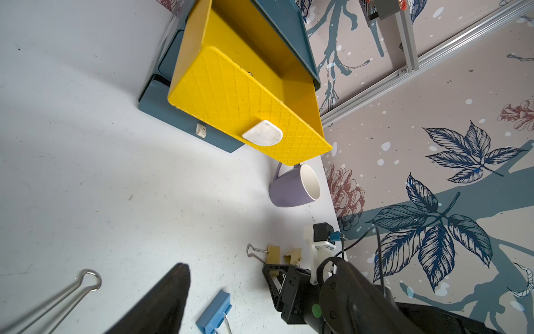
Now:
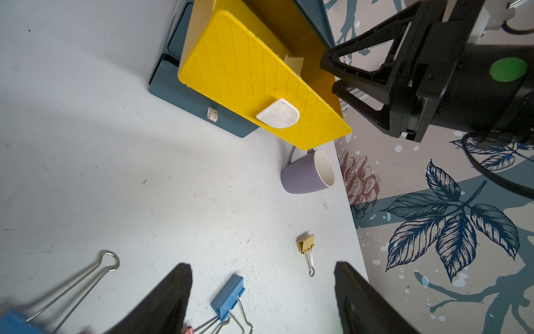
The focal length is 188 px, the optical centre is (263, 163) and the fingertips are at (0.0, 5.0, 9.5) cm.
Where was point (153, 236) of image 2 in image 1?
[137, 254]
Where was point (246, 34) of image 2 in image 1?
[232, 65]
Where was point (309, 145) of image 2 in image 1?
[293, 161]
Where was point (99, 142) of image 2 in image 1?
[85, 158]
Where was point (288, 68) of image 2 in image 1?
[270, 94]
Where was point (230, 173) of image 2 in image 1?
[218, 187]
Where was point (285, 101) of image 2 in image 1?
[269, 122]
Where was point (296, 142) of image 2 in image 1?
[281, 158]
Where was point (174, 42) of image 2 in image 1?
[165, 64]
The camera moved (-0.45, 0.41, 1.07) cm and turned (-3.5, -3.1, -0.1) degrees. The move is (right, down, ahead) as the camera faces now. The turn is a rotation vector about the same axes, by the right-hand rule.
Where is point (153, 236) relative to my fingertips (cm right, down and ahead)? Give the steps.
In image 1: (137, 254)
Lens distortion: small
With the camera's turn undone = (137, 254) rotated by (3.5, 3.1, 0.1) degrees = (154, 237)
Shift in x = 154 - 153 = 1 px, too small to triangulate
Depth ≈ 23.6 cm
Right of the camera ≈ -13.9 cm
Down from the camera ≈ 8.7 cm
Offset = (right, down, depth) - fingertips = (-13.9, 8.7, 23.6) - (0.0, 5.0, 9.5) = (-13.9, 3.7, 14.1) cm
Between the fingers? no
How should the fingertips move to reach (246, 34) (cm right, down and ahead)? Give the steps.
In image 1: (232, 65)
Lens distortion: small
With the camera's turn undone = (232, 65) rotated by (3.5, 3.1, 0.1) degrees = (242, 51)
Shift in y = 51 - 34 = 17 px
Pixels from centre = 51 - 163 = -112 px
Depth = (focal length × move down - pixels from centre × move ahead) / shift = (188 × 0.41 - (-112) × 1.07) / 17 = (77.08 - (-119.84)) / 17 = 196.92 / 17 = 11.6 cm
Right of the camera ≈ -1.0 cm
Down from the camera ≈ -7.5 cm
Offset = (right, down, depth) - fingertips = (-1.0, -7.5, 11.6) - (0.0, 5.0, 9.5) = (-1.0, -12.5, 2.1) cm
Between the fingers? no
